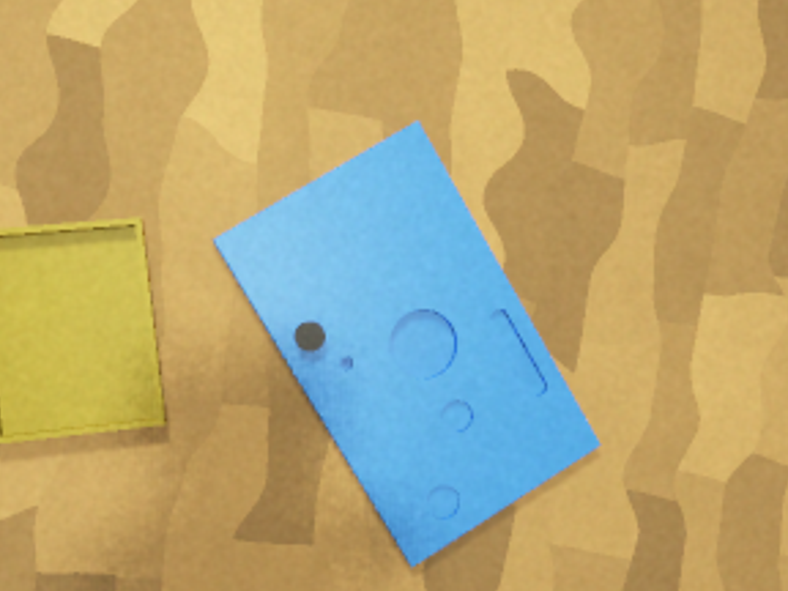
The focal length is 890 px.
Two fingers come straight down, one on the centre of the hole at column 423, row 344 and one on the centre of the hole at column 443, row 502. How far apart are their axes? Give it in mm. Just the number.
78
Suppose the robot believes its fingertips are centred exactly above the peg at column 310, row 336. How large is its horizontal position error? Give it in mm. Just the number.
48
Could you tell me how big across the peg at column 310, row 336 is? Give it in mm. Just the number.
14
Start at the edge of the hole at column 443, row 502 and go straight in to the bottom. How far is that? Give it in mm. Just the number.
3
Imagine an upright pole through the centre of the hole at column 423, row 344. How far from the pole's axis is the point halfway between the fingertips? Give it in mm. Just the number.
88
